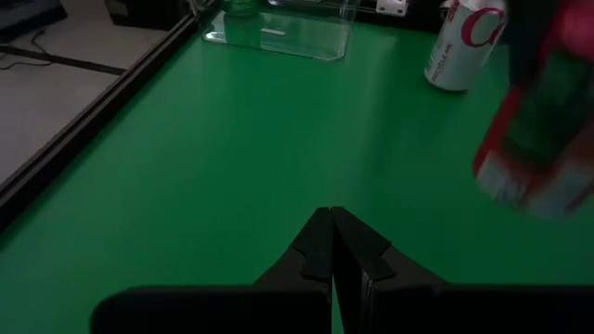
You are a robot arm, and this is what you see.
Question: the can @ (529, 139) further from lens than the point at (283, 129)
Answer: no

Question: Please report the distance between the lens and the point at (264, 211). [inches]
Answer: It's about 11.1in away.

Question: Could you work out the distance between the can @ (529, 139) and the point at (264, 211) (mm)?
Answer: Approximately 207mm.

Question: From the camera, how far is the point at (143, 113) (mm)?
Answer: 361mm or so.

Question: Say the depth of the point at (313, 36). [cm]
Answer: Its depth is about 48.3cm.

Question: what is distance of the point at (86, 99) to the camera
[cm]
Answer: It's 164.0cm away.

